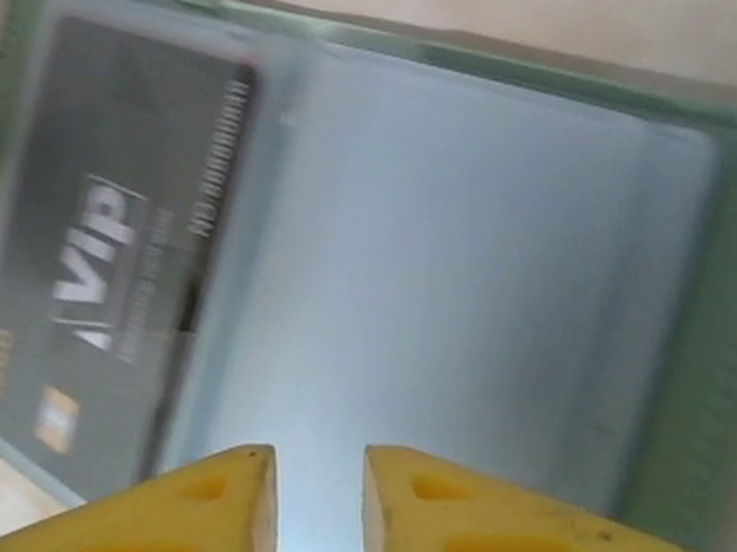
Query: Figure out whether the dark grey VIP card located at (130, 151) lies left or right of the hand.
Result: left
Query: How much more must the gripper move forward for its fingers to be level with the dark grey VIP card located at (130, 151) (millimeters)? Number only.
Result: 73
